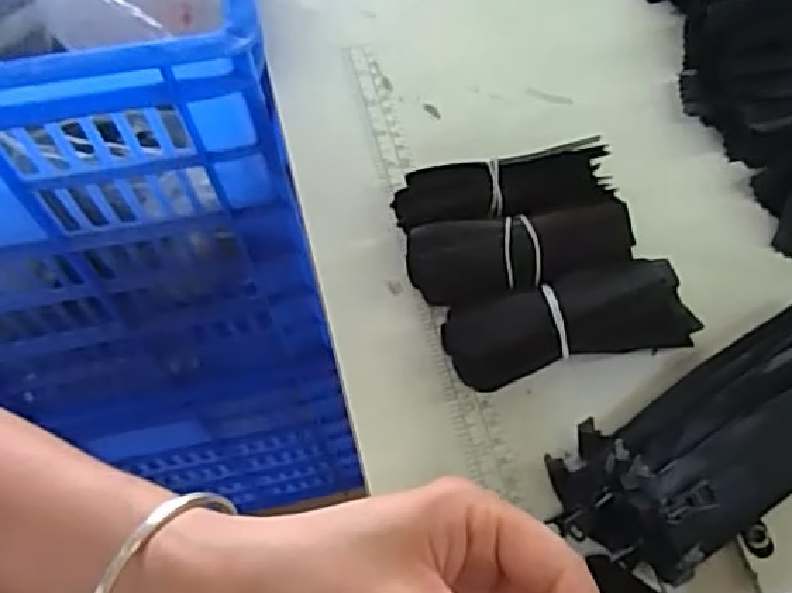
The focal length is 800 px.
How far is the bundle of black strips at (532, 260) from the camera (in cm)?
42.6
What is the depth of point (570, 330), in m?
0.39
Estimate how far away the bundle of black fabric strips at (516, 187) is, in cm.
43.9
